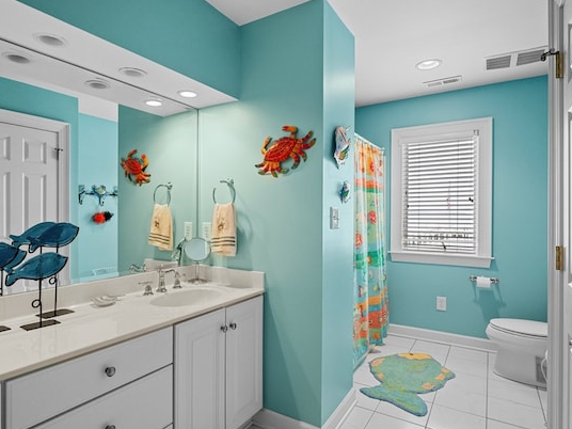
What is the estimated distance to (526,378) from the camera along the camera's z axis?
8.95 ft

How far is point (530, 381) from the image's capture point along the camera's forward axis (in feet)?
8.90

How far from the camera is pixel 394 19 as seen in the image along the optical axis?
227 centimetres

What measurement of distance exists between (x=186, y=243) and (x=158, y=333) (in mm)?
959

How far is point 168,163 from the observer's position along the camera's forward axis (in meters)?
2.33

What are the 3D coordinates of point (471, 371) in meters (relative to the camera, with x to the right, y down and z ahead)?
(1.48, 1.26, 2.92)

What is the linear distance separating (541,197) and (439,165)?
0.88 m

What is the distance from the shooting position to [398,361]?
121 inches

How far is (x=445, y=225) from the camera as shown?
11.8ft

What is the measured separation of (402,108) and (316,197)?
226cm

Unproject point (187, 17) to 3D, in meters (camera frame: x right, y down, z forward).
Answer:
(-0.54, -1.07, 1.91)

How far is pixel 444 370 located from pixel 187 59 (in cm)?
294

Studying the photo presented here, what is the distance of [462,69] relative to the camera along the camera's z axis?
120 inches

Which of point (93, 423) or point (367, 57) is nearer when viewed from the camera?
point (93, 423)

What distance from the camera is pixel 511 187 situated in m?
3.28

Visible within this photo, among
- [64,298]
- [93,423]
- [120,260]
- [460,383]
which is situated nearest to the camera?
[93,423]

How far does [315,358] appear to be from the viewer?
2.01 metres

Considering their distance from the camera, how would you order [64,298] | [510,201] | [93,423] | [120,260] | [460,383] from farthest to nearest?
[510,201] → [460,383] → [120,260] → [64,298] → [93,423]

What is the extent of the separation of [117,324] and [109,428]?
14.3 inches

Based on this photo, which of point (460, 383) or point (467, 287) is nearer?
point (460, 383)

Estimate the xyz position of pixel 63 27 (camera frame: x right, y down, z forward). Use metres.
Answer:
(-0.89, -0.75, 1.38)

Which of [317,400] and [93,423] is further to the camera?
[317,400]

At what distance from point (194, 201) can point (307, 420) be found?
153 centimetres
